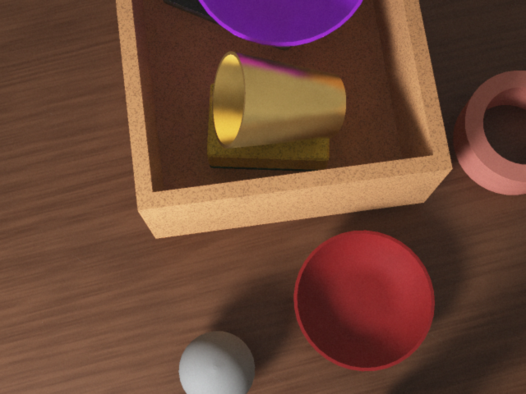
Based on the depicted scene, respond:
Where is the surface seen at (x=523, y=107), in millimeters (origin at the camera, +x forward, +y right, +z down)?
(812, 258, -89)

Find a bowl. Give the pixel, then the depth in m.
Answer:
(364, 300), 0.763 m

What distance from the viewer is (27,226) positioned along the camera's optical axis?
782 mm

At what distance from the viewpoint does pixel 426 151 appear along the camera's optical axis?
2.283ft

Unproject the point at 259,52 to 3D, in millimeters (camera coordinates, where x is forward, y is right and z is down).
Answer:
(823, -4, -146)

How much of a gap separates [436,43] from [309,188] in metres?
0.258

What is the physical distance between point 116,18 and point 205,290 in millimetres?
295

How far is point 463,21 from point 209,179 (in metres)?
0.307

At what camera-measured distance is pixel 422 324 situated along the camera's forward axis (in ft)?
2.423

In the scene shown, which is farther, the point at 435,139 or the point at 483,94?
the point at 483,94

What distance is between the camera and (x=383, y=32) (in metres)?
0.807

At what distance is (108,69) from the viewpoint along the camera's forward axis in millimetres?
821

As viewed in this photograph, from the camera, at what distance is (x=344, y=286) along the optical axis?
76.6 cm

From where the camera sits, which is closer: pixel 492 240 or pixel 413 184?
pixel 413 184

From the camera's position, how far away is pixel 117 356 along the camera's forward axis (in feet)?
2.472

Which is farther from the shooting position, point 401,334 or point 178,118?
point 178,118

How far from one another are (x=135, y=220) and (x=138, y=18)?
190 millimetres

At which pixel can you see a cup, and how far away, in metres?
(274, 102), 0.676 metres

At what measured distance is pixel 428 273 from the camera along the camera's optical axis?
0.773 m
